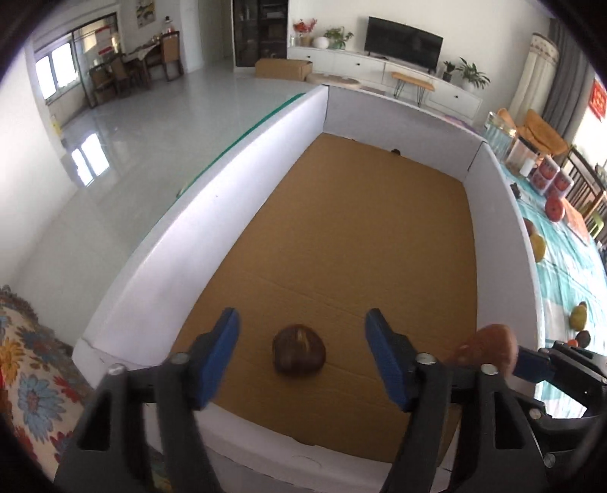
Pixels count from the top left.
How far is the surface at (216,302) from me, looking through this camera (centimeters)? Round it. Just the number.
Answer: 21
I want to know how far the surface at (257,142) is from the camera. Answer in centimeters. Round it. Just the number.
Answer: 20
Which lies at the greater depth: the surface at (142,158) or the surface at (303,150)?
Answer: surface at (142,158)
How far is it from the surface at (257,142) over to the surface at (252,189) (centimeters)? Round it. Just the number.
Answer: 5
